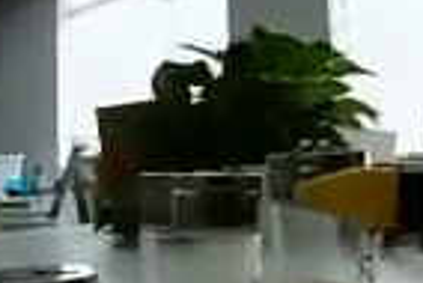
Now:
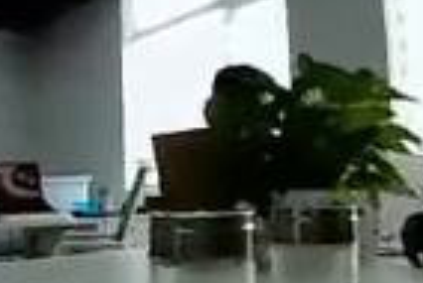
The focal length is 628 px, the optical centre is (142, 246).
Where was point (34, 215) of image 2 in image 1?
out of view
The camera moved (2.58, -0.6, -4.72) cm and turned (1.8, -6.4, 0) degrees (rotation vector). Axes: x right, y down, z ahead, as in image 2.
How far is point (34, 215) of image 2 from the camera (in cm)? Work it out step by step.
Match in image 1: out of view, so can't triangulate
Estimated depth ≈ 331.7 cm
